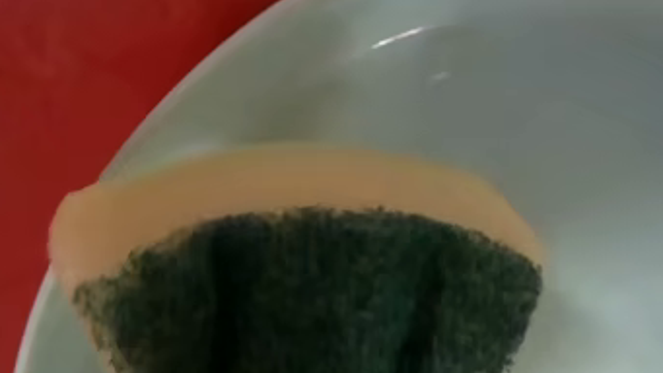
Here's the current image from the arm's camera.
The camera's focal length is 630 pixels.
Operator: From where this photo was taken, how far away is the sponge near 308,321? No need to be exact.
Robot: ~75 mm
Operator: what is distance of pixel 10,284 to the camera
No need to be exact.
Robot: ~108 mm
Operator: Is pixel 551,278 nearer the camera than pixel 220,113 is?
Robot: No
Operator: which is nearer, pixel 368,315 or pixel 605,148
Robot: Pixel 368,315
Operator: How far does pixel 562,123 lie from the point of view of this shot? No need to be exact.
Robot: ~115 mm
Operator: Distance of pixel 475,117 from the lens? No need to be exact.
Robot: ~112 mm
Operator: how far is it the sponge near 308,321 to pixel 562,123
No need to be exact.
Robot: ~65 mm
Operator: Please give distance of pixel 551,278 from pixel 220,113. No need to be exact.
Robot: ~69 mm
